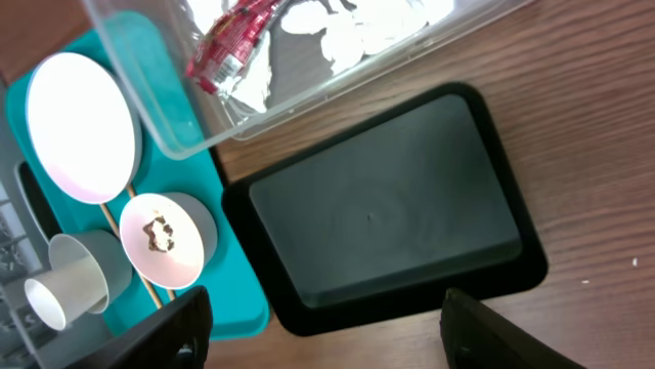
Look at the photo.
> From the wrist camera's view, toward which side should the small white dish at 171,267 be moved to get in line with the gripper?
right
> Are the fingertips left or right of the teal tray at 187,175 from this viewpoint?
right
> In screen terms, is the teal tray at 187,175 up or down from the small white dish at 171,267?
up
